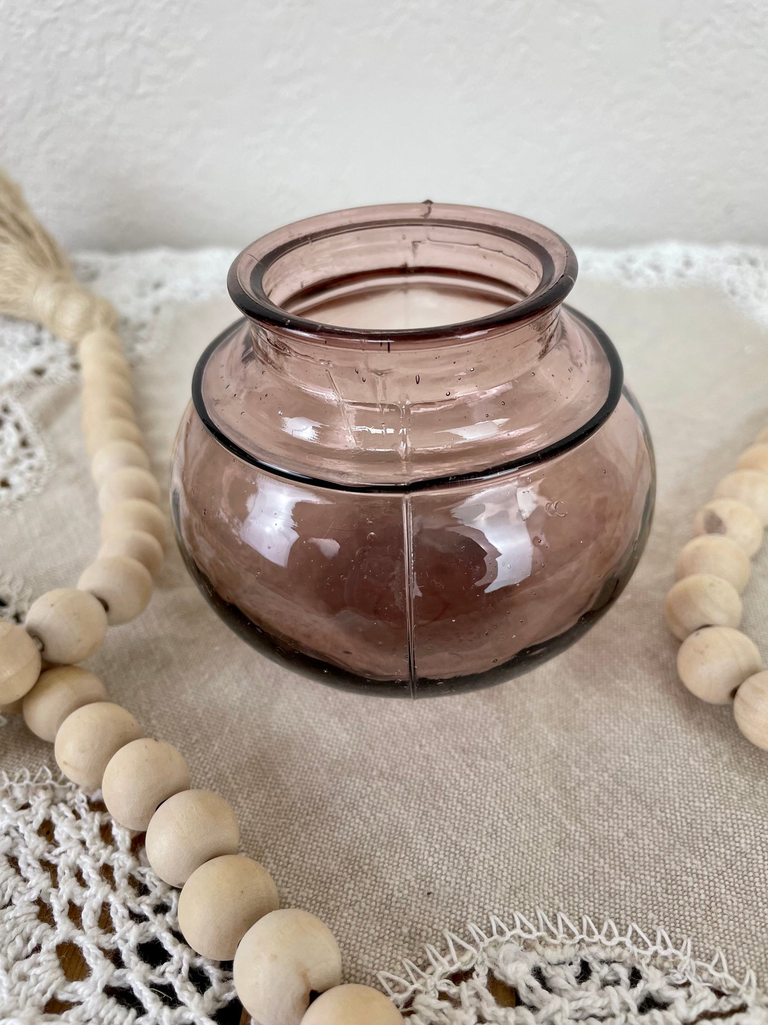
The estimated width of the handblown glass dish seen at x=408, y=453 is 9.0 centimeters.
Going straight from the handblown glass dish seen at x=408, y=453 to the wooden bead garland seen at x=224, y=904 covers 8.5 centimeters.
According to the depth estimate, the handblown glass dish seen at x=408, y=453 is 21.2 centimeters from the camera.
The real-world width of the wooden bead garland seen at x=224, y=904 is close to 1.9 centimeters.
